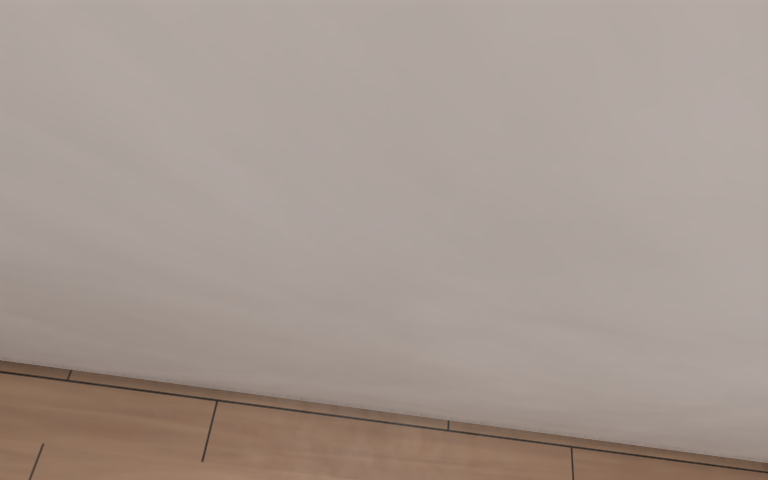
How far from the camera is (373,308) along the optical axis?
34.5 centimetres

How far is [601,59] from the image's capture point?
0.125 m

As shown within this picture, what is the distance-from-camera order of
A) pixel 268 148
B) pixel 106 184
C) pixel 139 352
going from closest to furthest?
pixel 268 148 < pixel 106 184 < pixel 139 352

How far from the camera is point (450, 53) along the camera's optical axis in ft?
0.421

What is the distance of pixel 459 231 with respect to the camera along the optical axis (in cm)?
22.1

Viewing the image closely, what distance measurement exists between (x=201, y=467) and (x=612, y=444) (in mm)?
857

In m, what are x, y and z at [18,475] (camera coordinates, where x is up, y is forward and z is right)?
(-0.409, 0.829, -0.634)

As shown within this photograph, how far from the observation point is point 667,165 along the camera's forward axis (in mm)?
161

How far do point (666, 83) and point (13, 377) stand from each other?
3.662 feet

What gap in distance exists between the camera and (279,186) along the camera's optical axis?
0.202 metres

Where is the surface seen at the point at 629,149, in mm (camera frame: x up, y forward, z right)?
(30, 156, 80)

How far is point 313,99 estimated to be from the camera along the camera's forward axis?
0.151m

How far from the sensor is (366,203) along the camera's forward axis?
0.679 feet

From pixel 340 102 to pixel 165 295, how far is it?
0.936 ft

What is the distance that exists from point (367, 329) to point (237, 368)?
0.348 metres

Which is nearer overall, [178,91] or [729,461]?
[178,91]

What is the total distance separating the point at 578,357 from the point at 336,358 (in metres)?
0.251

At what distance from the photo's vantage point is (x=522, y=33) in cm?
12.0

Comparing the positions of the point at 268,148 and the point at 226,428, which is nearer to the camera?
the point at 268,148

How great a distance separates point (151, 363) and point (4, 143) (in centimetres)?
60.2

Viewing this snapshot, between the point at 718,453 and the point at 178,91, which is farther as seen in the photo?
the point at 718,453

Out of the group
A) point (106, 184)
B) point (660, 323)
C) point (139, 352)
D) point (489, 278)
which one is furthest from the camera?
point (139, 352)

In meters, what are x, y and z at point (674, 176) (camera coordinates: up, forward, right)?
(0.022, 0.166, 0.101)
